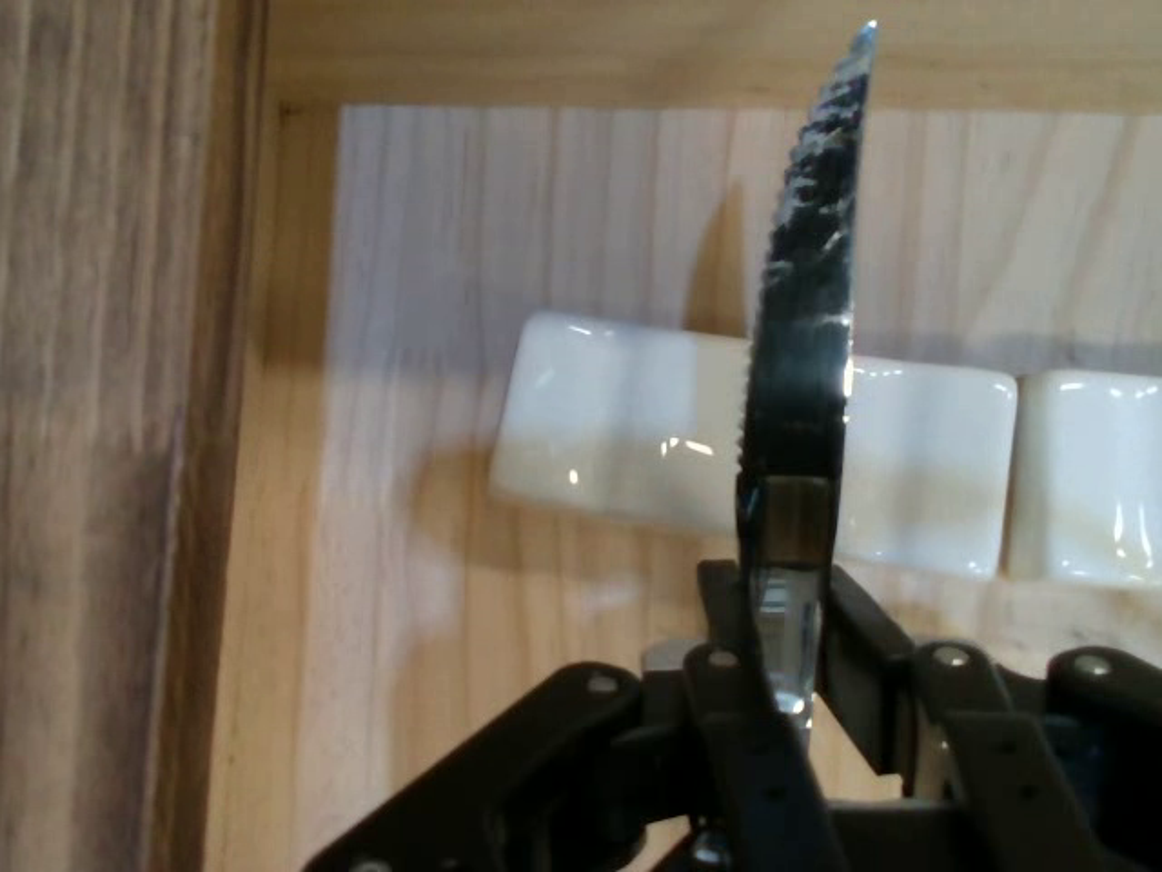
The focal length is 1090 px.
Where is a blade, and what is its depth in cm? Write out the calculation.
Pixel: (801, 349)
Edges: (752, 366), (849, 376)
Apparent size = √((849 - 752)² + (376 - 366)²) = 98 px
True size ≈ 1.3 cm
Depth = focal length × true size / apparent size = 1090 × 1.3 / 98 = 14.5 cm
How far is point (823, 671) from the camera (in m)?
0.172
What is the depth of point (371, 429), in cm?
25.8
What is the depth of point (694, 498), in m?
0.228
